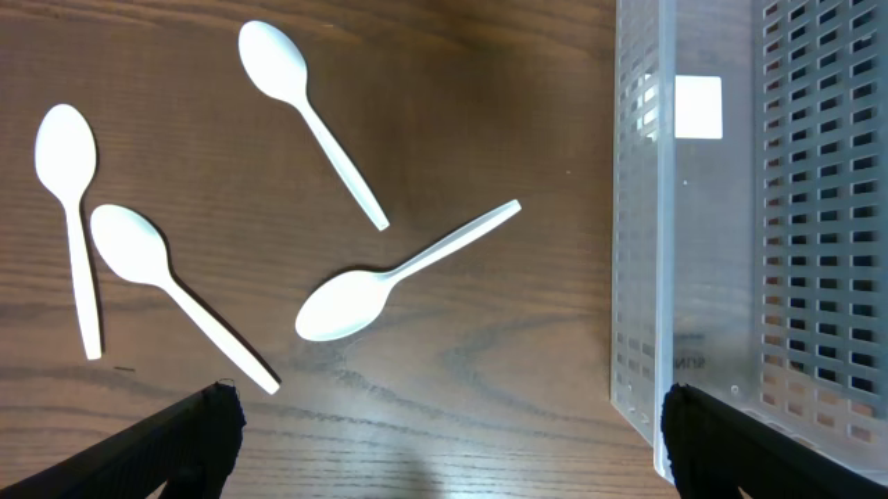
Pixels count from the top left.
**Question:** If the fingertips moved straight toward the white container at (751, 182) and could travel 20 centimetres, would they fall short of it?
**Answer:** yep

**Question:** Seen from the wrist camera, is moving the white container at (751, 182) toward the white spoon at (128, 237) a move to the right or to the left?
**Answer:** left

